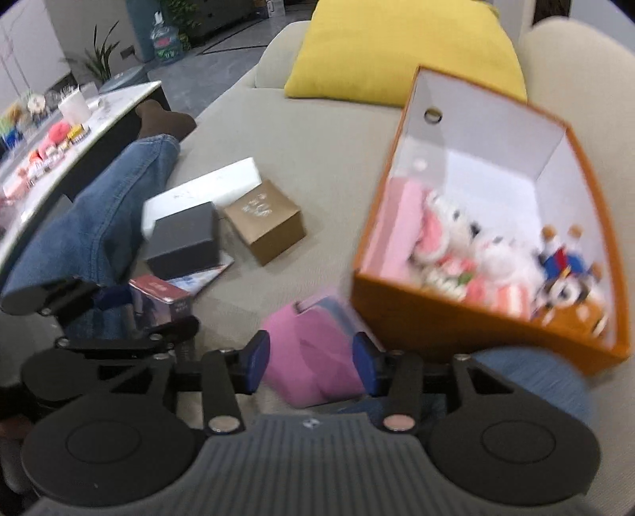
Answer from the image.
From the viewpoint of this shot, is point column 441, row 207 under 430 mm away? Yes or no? Yes.
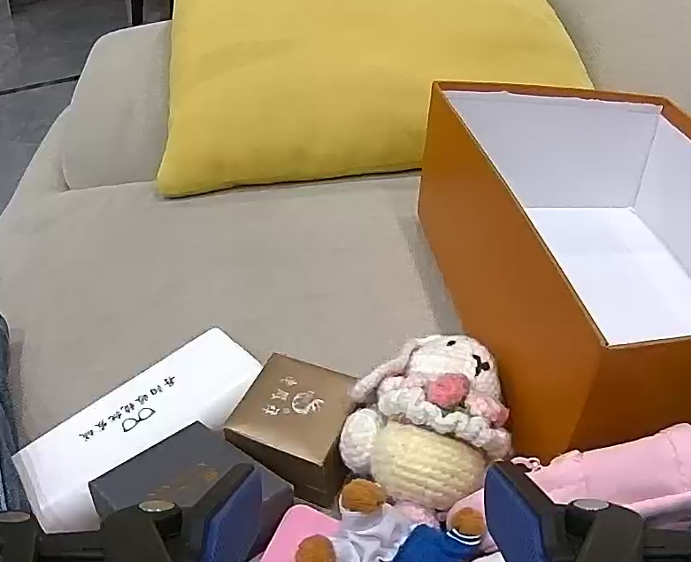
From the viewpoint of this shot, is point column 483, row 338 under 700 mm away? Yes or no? Yes.
